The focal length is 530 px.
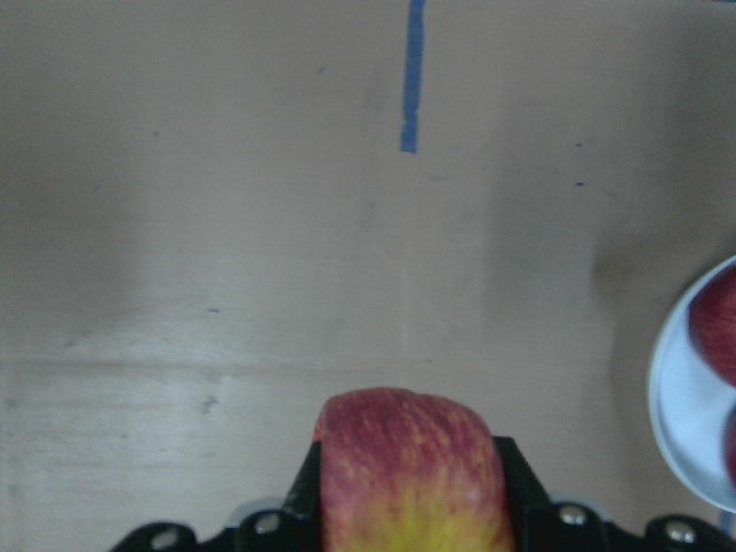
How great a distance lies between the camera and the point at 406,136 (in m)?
0.323

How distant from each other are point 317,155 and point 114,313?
0.522 feet

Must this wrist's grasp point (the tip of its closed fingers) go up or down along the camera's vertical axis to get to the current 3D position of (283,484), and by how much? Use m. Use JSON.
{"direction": "down", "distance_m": 0.078}

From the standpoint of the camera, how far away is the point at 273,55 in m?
0.314

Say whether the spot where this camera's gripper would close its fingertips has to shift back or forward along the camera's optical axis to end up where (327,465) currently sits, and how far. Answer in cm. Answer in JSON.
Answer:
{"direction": "back", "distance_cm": 3.2}

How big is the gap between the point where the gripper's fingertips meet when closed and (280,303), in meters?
0.190

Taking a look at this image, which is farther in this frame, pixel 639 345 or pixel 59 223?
pixel 639 345

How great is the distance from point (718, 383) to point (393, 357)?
0.214m

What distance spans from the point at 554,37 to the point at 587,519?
0.292 meters

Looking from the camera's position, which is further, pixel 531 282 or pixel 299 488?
pixel 531 282

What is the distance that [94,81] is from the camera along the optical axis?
1.023ft

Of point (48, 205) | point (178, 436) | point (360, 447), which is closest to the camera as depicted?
point (360, 447)

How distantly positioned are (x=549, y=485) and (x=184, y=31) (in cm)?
36.6

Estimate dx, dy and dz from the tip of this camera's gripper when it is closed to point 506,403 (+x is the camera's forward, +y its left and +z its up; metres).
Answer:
(0.186, -0.075, -0.025)

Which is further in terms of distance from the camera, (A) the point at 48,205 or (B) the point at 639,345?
(B) the point at 639,345

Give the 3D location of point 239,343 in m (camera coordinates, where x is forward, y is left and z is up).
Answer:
(0.334, 0.085, -0.045)

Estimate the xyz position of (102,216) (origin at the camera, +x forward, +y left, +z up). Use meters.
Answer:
(0.321, 0.165, 0.034)

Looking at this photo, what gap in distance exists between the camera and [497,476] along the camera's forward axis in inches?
4.96

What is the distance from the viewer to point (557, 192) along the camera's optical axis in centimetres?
33.0

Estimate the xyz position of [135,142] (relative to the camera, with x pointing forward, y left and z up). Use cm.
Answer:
(31.7, 14.3, 7.8)

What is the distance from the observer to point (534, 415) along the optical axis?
347 mm

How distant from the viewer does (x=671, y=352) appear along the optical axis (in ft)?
1.116

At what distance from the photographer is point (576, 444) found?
13.82 inches

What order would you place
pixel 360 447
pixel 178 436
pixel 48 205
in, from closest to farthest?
pixel 360 447, pixel 48 205, pixel 178 436

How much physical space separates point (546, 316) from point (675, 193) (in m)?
0.111

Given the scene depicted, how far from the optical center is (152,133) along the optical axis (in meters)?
0.317

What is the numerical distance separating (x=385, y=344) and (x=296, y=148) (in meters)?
0.133
